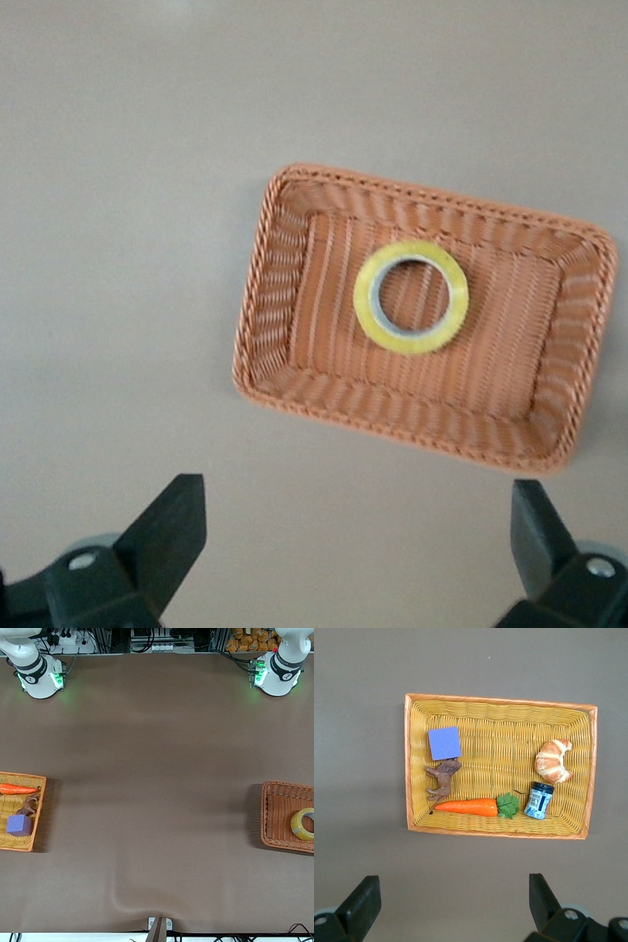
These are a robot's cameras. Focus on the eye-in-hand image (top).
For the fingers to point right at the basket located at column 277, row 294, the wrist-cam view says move up.
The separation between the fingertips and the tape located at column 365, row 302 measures 388 millimetres.
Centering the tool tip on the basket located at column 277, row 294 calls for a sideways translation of 112 millimetres to the left.
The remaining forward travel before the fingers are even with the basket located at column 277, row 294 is 392 millimetres.
